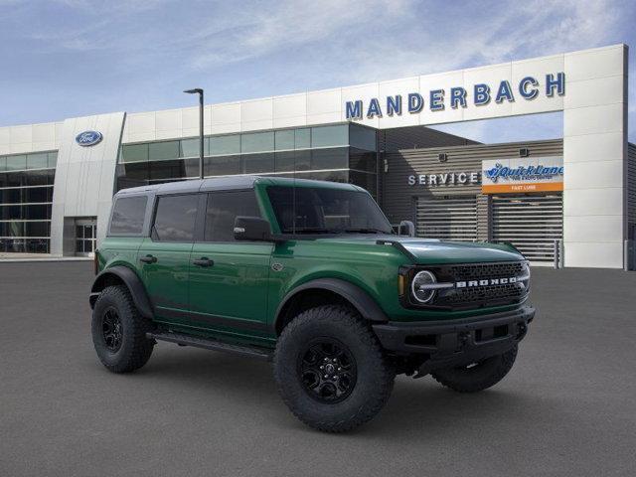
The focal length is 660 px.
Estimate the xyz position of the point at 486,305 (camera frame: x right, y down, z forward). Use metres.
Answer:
(1.33, 0.53, 5.19)

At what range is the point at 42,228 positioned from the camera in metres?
43.2

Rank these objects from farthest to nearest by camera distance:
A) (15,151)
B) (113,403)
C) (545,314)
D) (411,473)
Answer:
(15,151), (545,314), (113,403), (411,473)

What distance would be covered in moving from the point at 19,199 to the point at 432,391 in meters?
43.7

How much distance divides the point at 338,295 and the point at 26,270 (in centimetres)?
2436

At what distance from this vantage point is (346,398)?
190 inches

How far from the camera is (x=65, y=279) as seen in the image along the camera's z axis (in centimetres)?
2130

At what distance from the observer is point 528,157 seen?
2931cm

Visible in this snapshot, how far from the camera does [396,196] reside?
32.8 metres

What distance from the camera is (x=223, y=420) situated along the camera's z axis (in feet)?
17.1

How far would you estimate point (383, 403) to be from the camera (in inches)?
185

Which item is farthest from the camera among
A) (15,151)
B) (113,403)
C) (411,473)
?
(15,151)

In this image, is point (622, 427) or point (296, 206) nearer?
point (622, 427)

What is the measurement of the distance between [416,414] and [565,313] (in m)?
7.78

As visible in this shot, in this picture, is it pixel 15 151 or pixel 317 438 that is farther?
pixel 15 151

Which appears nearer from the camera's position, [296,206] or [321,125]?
[296,206]

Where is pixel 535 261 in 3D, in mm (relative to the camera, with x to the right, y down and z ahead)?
(9707, 1044, 29453)

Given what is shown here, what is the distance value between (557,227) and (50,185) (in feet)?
104

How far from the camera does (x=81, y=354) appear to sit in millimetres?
8016

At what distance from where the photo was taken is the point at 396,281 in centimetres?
469

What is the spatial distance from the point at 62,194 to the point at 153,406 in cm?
3976

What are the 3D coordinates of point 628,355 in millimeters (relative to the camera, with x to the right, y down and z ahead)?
(3793, 1426, 8047)

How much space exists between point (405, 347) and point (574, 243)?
25.3 meters
